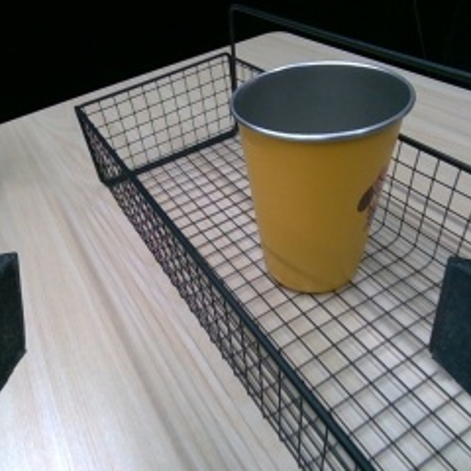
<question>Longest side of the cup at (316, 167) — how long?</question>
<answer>My estimate is 121 mm.</answer>
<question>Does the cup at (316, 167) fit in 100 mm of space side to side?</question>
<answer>Yes.</answer>
